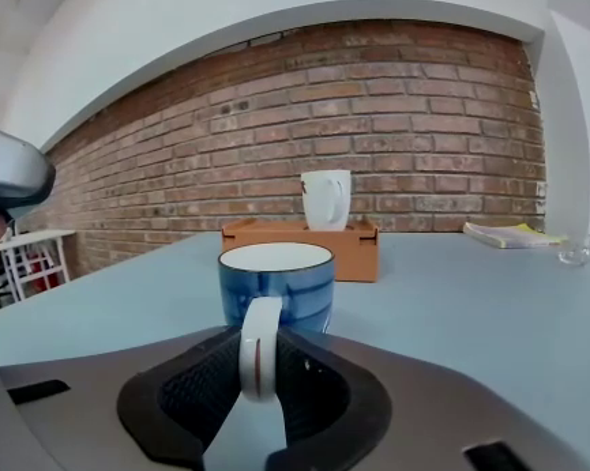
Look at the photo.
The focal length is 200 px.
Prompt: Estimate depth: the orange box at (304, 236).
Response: That's 29.3 cm.

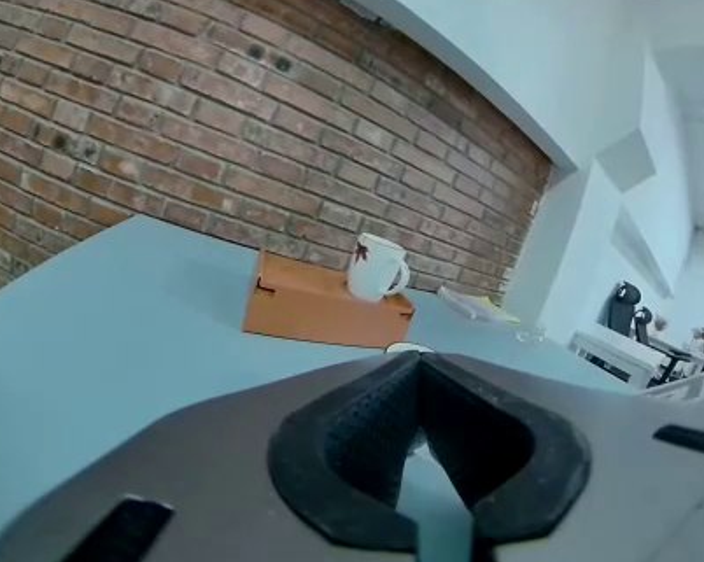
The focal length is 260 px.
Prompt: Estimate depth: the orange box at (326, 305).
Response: That's 36.1 cm.

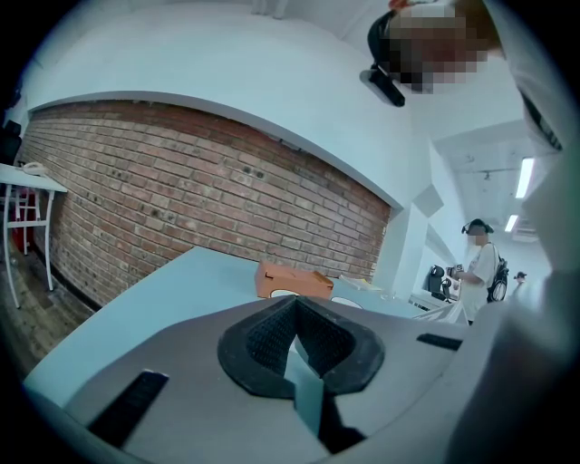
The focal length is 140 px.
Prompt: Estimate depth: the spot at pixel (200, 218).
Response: That's 59.0 cm.

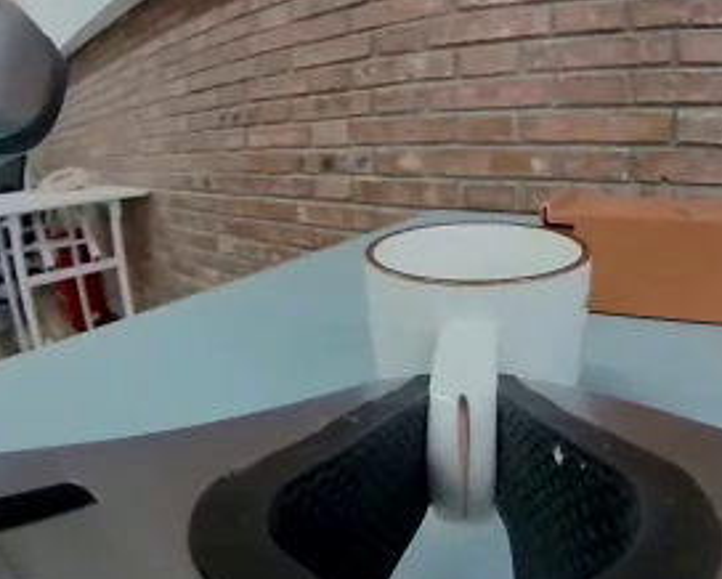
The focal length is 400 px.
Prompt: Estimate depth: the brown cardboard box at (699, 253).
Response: That's 20.1 cm.

